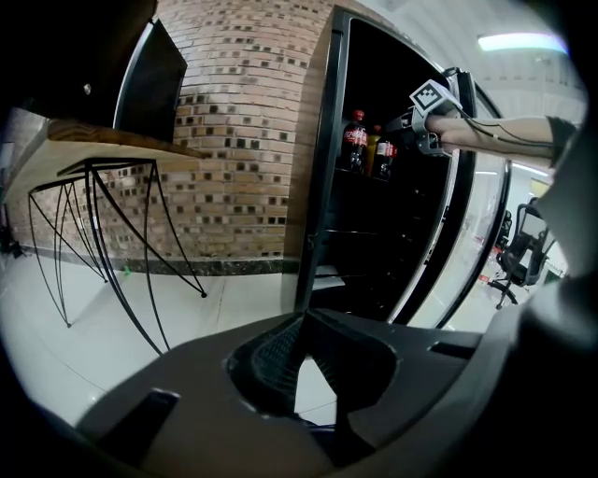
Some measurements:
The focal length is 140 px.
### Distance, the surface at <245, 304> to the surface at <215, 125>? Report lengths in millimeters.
994 mm or so.

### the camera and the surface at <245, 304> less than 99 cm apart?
yes

